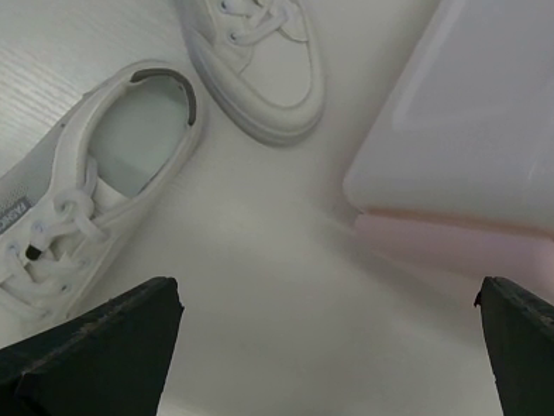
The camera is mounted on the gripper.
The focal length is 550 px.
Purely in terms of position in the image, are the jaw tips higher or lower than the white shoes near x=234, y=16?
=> Lower.
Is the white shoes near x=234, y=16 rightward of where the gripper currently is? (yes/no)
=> No.
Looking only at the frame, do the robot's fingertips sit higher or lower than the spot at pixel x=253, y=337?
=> Higher.
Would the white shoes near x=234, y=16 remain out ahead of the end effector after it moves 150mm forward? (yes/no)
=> Yes.
